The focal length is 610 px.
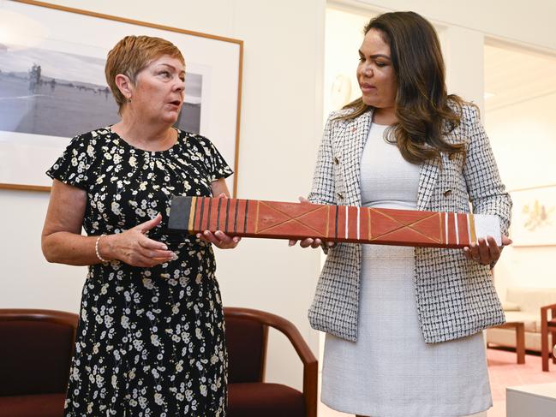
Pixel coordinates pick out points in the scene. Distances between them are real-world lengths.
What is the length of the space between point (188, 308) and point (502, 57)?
20.6ft

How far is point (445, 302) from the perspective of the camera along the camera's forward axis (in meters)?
1.54

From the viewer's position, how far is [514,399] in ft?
8.72

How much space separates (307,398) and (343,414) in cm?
144

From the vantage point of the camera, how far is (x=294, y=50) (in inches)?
135

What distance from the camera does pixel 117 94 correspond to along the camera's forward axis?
1683 millimetres

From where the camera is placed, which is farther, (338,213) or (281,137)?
(281,137)

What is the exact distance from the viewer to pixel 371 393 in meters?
1.55

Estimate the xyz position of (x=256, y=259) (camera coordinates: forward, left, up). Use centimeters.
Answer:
(323, 11, -27)

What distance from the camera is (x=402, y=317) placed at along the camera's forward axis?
1.56 meters

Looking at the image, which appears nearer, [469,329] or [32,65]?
[469,329]

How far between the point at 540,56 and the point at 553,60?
15 centimetres

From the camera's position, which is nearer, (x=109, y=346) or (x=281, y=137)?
(x=109, y=346)

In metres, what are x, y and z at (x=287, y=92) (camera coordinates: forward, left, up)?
(3.40, -0.05, 0.65)

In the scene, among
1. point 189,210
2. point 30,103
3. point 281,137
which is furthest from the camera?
point 281,137

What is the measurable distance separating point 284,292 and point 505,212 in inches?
71.3

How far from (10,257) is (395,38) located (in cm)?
199

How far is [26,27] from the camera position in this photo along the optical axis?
280 centimetres

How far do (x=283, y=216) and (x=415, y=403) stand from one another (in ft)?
1.91

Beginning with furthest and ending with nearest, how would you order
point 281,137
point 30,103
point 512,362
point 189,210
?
point 512,362, point 281,137, point 30,103, point 189,210

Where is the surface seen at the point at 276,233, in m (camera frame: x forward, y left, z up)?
(1.47, 0.00, -0.06)

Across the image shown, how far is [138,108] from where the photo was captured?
1.63 m

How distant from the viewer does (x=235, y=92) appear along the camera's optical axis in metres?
3.23
